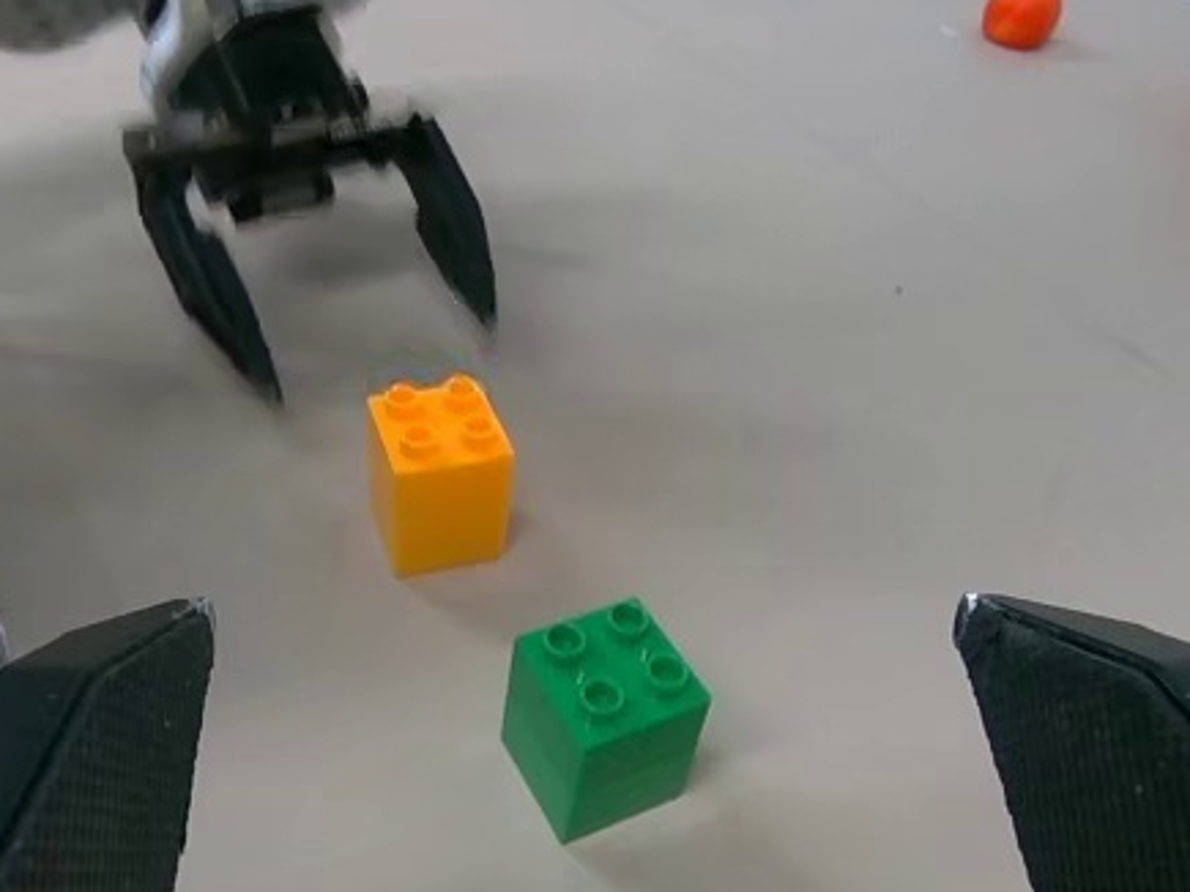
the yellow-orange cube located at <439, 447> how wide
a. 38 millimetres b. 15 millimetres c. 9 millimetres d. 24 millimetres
a. 38 millimetres
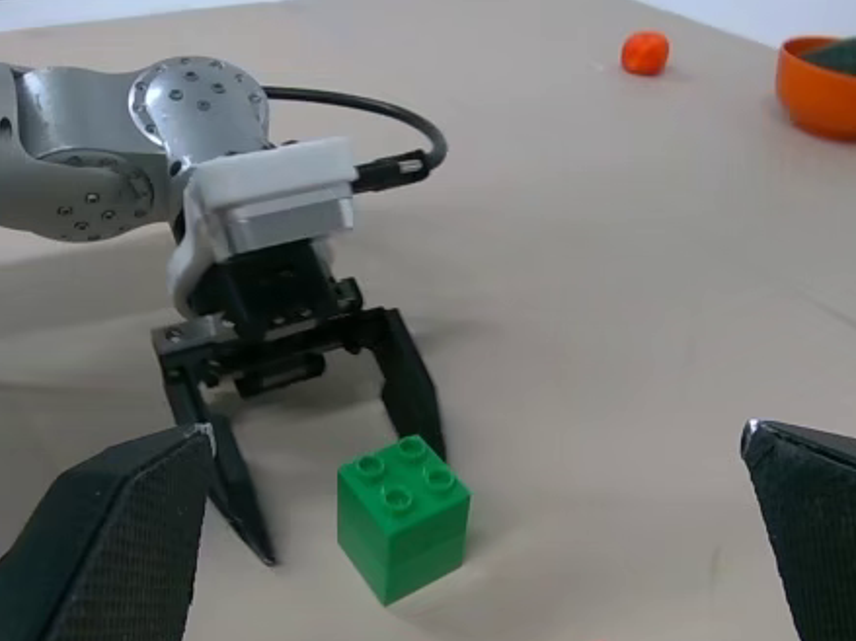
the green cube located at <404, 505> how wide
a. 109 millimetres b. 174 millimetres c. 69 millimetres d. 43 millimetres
d. 43 millimetres
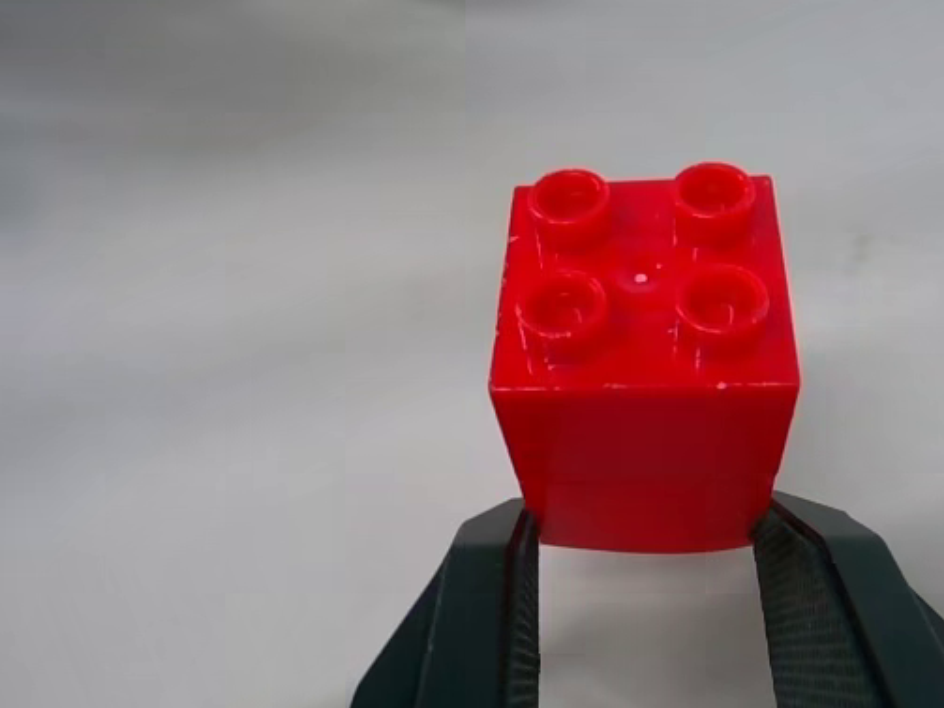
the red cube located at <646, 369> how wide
31 millimetres.
